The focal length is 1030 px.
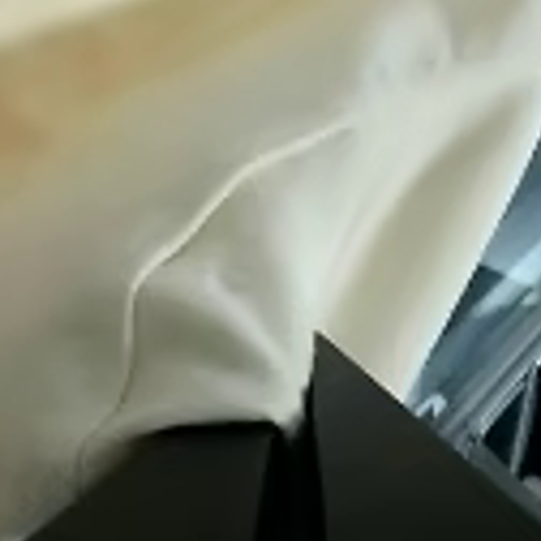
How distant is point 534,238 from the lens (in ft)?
2.38

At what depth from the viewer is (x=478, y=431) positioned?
72.5cm

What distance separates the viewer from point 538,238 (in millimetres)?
734

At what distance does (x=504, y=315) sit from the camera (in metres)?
0.74

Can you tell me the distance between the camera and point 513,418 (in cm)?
79.7

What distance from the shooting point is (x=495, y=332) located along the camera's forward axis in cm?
73.5

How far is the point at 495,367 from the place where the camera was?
0.76 metres

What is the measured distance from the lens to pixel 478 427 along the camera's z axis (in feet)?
2.39

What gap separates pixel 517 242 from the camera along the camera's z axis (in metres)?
0.70
